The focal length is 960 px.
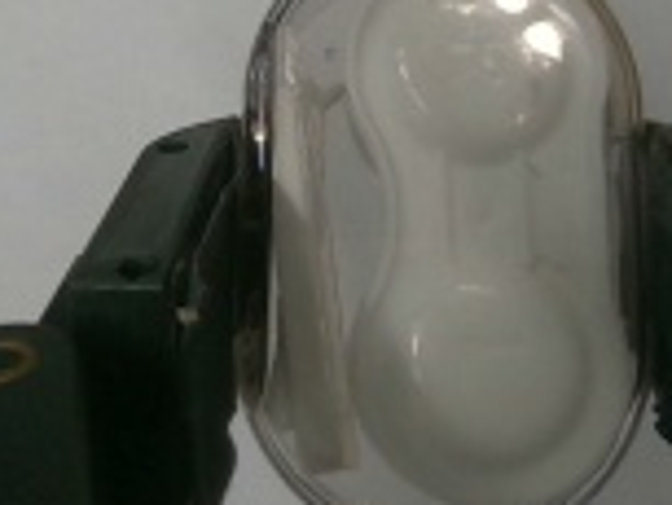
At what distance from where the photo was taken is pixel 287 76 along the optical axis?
0.271 feet

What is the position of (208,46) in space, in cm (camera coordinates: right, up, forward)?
(-2.8, 4.6, 21.1)

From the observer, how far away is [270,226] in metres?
0.085

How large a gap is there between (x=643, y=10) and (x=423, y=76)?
5.52 inches

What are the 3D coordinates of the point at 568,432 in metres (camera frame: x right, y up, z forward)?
(0.019, -0.014, 0.080)

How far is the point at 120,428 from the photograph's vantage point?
0.070m

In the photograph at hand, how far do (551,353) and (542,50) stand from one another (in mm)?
26

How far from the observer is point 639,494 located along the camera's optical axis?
185 mm

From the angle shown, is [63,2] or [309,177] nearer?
[309,177]

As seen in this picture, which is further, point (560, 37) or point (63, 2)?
point (63, 2)

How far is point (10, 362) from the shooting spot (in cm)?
6.5

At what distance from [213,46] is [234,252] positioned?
0.443ft

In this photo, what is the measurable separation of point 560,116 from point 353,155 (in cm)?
1.9

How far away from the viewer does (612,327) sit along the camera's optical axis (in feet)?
0.274

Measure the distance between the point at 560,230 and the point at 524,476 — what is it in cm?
2.1

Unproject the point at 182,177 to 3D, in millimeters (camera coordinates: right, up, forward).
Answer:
(-13, 7, 83)

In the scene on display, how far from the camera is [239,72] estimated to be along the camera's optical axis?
0.209 metres

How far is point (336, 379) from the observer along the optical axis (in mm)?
81

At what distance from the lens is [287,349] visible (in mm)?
82
